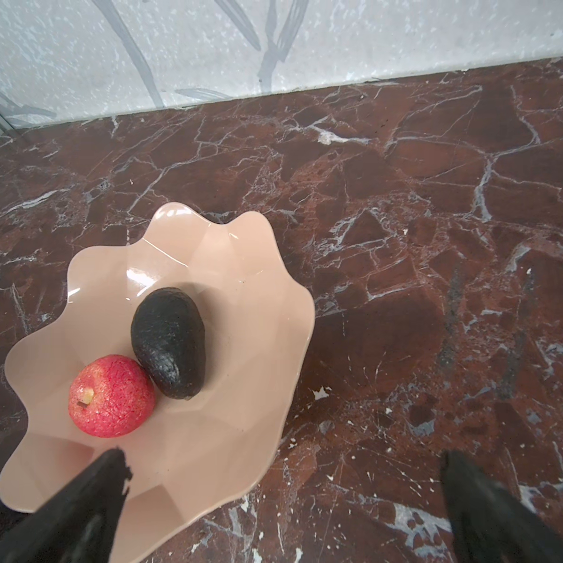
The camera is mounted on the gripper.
- which way does the apple need to move to get to the fruit bowl at (x=201, y=452)? left or right?
- Right.
- Relative to the dark bumpy avocado, is the gripper on the right or the left in this photo?
- Right.
- Down or up in the picture: which way must the fruit bowl at (x=201, y=452) go to end up at the dark bumpy avocado?
- Up.
- If we drive the gripper forward 7 cm, do the fingertips go past the point where they'd be even with the apple? True or false?
- False.
